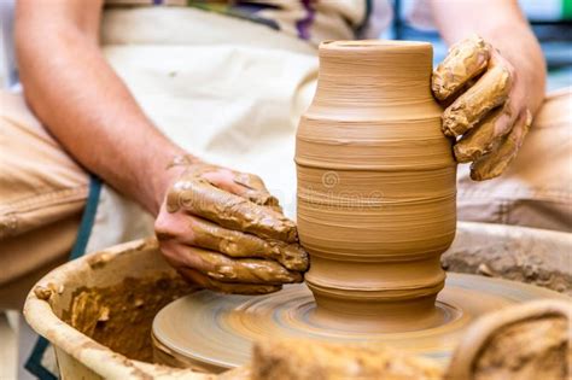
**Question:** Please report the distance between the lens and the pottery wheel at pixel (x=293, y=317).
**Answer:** The depth is 1070 millimeters.

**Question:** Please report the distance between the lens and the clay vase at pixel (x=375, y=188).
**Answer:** The depth is 997 millimeters.

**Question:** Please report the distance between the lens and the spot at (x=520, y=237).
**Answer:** The depth is 1221 millimeters.

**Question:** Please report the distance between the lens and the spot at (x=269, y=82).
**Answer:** The depth is 1402 millimeters.

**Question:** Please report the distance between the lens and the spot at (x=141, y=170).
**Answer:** The depth is 1236 millimeters.

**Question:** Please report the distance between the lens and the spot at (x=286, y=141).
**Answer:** The depth is 1375 millimeters.

